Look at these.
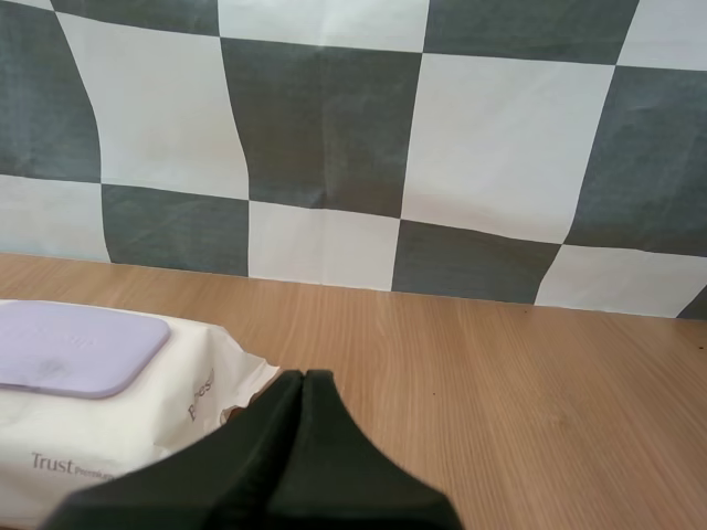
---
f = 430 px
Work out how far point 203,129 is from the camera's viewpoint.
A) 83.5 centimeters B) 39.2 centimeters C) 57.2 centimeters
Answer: B
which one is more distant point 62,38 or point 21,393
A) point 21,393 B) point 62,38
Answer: B
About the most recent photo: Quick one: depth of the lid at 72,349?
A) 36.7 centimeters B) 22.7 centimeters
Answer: B
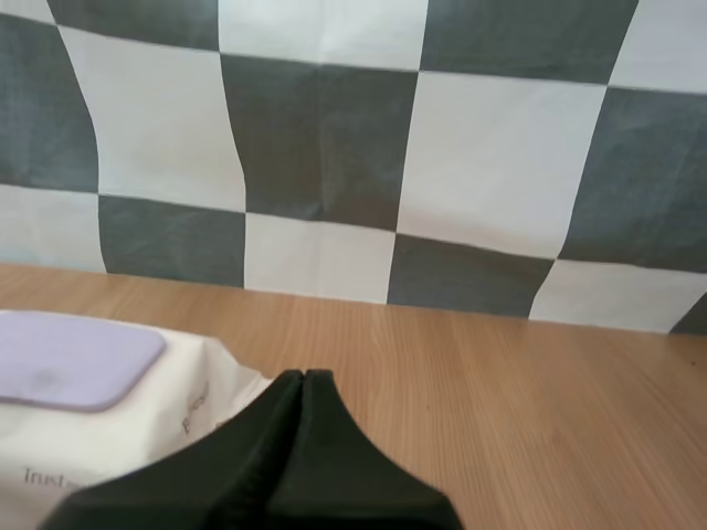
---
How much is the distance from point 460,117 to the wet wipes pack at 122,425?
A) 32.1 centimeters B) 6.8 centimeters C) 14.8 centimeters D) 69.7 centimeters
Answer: A
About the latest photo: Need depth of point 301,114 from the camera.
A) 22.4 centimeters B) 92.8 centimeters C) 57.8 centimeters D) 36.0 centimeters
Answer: D
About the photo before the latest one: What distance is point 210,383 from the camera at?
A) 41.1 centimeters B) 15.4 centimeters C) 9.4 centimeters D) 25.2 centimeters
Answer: D
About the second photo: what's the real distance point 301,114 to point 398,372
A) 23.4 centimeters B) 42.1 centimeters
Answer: A
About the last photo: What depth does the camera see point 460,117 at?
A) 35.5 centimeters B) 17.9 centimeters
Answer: A
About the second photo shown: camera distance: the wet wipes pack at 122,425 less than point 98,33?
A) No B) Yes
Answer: B
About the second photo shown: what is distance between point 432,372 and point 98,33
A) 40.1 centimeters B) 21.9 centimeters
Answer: A
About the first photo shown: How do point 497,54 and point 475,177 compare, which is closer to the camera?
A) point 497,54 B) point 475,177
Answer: A
